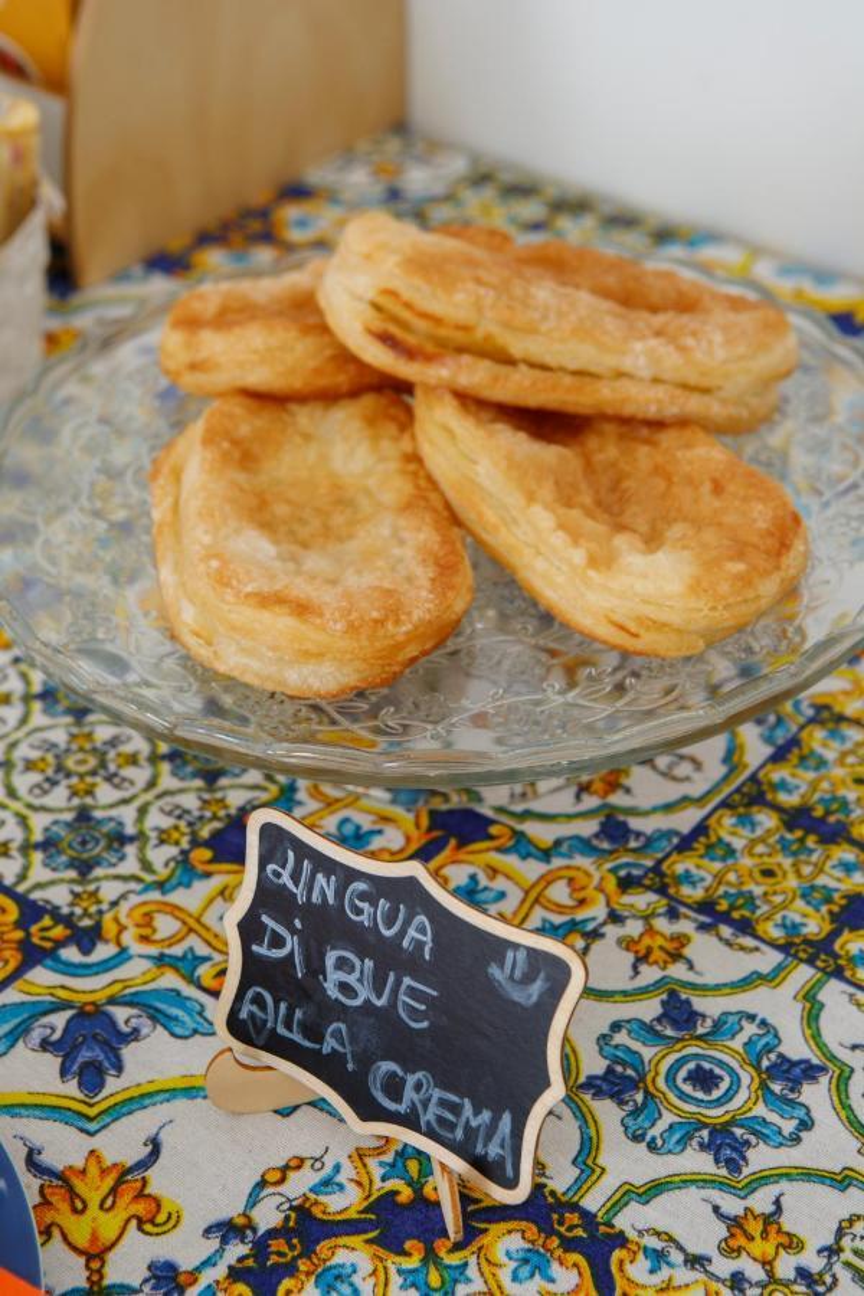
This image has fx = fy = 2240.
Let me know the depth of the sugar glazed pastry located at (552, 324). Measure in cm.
Somewhere near 63.3 cm.
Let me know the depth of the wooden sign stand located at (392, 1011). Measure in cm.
Somewhere near 51.4 cm.
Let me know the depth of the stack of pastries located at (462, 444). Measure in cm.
Somewhere near 62.3 cm.
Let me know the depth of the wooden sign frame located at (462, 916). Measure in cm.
Somewhere near 50.0 cm.
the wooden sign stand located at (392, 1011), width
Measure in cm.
About 8.6 cm, judging by the image.
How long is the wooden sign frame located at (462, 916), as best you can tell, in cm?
Estimated 9.0 cm.
